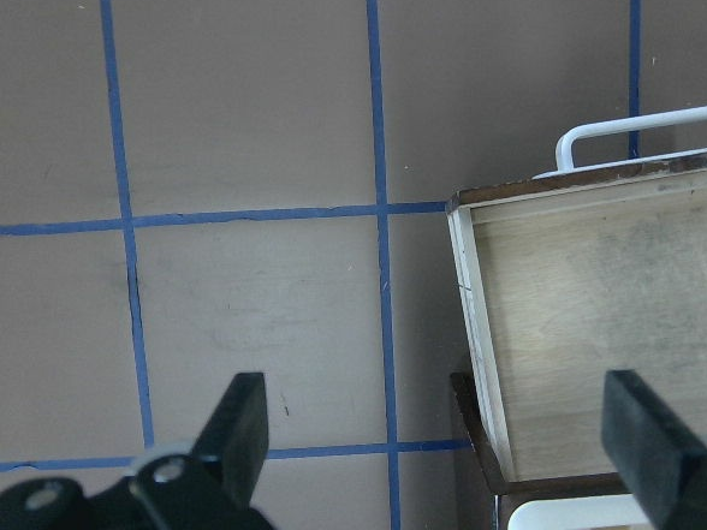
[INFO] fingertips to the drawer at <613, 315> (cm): 31.2
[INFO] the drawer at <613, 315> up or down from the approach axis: down
